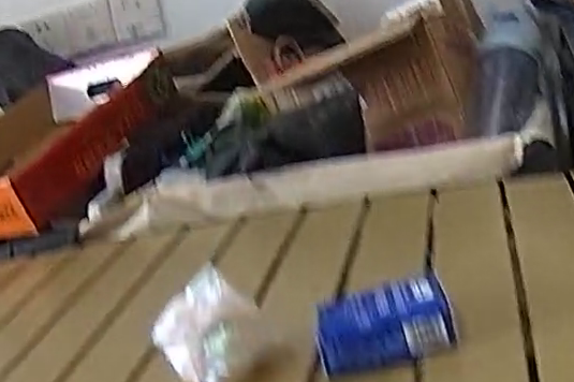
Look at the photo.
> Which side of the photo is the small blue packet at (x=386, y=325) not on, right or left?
Left
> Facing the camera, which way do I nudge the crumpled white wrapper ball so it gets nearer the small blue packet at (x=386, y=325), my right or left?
Left
